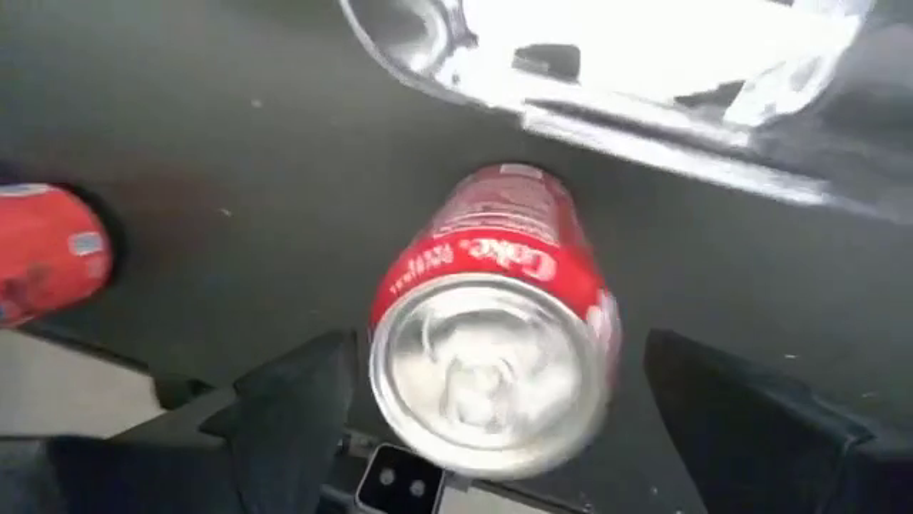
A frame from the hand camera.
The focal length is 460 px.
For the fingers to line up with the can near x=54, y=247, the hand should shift 20.8 centimetres to the left.
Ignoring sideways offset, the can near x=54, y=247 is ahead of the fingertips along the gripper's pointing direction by 11.5 centimetres.
